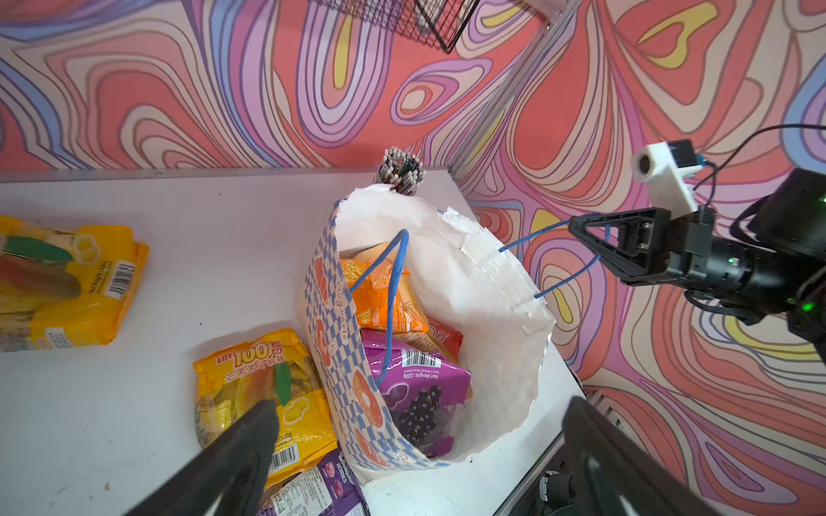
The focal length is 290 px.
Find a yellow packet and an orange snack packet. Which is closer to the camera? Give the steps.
Yellow packet: at (101, 308), depth ≈ 33.4 cm
Orange snack packet: at (371, 294), depth ≈ 36.8 cm
Comparison: 33.4 < 36.8
Closer to the camera: yellow packet
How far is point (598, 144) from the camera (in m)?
0.649
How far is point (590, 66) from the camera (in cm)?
64.0
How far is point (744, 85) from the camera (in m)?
0.474
